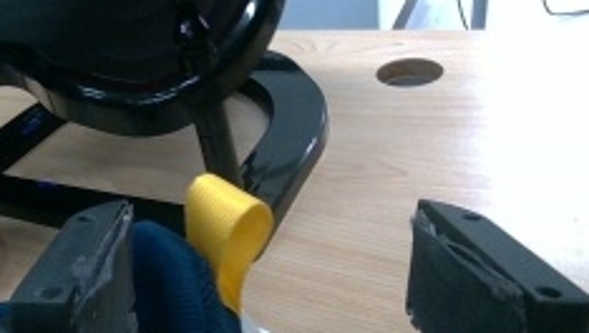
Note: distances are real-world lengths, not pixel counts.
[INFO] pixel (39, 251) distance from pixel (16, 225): 4 cm.
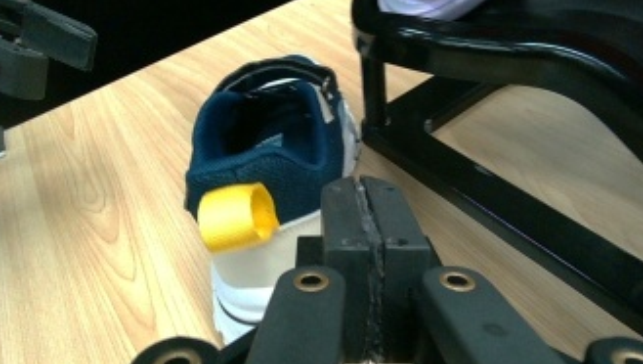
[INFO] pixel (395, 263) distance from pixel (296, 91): 15 cm.
